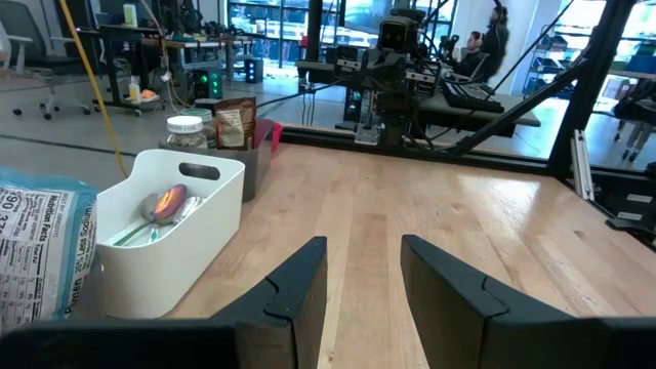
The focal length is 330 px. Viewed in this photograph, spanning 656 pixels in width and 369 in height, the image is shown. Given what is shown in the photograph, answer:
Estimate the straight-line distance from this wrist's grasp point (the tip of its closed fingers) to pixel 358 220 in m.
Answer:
0.359

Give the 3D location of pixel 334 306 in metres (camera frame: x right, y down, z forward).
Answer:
(0.004, 0.113, 0.314)

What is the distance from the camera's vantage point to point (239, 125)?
1.802ft

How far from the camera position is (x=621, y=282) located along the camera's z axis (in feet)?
1.268

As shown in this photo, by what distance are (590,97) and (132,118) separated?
14.085 feet

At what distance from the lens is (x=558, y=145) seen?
694 millimetres

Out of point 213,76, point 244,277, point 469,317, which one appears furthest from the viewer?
point 213,76

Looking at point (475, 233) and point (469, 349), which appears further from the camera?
point (475, 233)

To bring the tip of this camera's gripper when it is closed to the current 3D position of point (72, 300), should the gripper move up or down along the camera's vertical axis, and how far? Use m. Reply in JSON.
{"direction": "down", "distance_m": 0.052}

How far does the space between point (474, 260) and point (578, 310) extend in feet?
0.359

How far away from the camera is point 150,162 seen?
41.8 centimetres

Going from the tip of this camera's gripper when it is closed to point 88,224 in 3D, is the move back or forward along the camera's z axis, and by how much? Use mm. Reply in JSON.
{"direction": "forward", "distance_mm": 100}

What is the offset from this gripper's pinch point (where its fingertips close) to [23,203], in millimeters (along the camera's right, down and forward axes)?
(-196, -10, 89)

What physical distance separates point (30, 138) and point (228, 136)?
352.7 centimetres

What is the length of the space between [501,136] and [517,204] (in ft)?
1.651

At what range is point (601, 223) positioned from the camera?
0.525 meters

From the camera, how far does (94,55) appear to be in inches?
145.51

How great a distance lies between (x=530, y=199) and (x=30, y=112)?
488.8 centimetres

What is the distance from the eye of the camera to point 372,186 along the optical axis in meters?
0.581

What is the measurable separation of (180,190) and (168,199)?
0.019m

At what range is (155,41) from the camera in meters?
3.709

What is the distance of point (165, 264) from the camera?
26.5 cm

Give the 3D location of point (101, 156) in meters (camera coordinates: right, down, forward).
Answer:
(-1.916, -0.266, 2.756)

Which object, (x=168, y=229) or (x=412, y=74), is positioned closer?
(x=168, y=229)

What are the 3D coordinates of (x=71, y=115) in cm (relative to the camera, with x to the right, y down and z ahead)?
(-292.6, -82.1, 370.3)

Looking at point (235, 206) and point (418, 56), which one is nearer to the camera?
point (235, 206)

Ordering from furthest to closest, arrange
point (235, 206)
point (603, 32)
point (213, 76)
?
point (213, 76) → point (603, 32) → point (235, 206)
